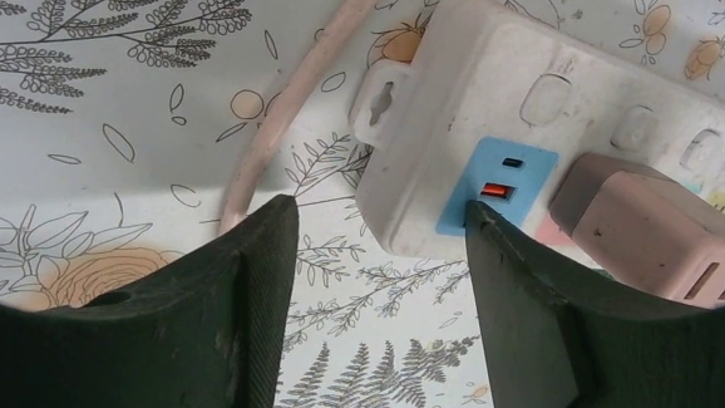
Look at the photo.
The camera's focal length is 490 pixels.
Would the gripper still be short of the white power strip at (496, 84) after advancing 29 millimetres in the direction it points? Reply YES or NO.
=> NO
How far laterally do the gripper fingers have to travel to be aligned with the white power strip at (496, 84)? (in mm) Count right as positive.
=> +31
